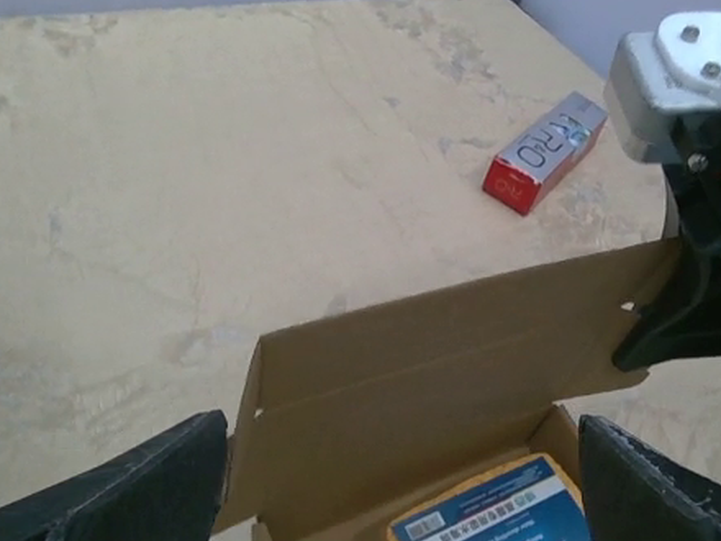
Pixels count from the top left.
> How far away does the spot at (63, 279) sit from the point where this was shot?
~41.3 cm
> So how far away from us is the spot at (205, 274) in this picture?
~44.3 cm
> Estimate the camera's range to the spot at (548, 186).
~57.6 cm
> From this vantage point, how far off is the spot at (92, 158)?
~48.9 cm
